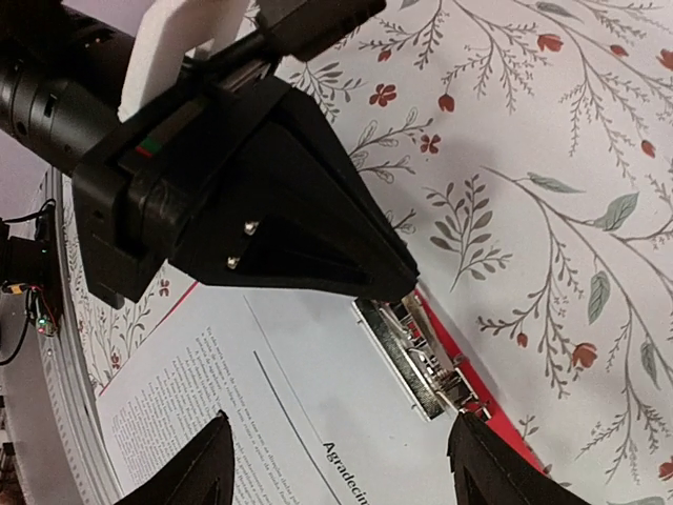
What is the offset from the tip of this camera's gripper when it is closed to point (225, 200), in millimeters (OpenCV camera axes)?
(-32, -66, 1)

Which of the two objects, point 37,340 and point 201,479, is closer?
point 201,479

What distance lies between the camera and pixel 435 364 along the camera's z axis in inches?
5.90

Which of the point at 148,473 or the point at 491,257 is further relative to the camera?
the point at 148,473

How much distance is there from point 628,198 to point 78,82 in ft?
0.72

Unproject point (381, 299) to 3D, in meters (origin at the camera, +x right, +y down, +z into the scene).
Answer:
(0.016, 0.018, 0.135)

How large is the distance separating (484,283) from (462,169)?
57mm

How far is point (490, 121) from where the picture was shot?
165mm

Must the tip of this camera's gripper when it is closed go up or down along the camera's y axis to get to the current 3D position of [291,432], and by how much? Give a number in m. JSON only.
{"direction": "down", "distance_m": 0.048}

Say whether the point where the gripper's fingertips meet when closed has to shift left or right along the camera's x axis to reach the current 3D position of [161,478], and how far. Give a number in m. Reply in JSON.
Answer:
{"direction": "left", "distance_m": 0.039}

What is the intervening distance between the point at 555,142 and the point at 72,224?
510mm

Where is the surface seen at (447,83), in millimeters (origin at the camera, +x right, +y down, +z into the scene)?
(61, -94, 180)

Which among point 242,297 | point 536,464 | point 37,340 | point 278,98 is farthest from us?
point 37,340

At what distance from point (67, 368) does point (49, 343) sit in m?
0.08

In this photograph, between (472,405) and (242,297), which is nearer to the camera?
(472,405)

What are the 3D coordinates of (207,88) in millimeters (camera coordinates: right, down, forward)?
(-37, -46, 90)

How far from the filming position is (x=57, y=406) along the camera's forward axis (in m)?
0.34

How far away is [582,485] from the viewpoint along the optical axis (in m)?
0.11

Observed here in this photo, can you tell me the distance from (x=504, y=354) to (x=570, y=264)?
0.164 ft

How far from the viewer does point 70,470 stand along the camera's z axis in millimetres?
307

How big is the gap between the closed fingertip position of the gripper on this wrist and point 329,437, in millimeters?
88

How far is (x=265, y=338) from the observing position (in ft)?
0.66

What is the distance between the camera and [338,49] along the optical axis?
0.22 m

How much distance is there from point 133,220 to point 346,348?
0.422 ft

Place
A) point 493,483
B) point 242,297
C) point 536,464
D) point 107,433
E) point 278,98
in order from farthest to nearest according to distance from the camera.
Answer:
point 107,433
point 242,297
point 536,464
point 278,98
point 493,483

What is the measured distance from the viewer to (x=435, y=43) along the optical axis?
18.7 centimetres

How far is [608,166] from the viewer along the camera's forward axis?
13.4cm
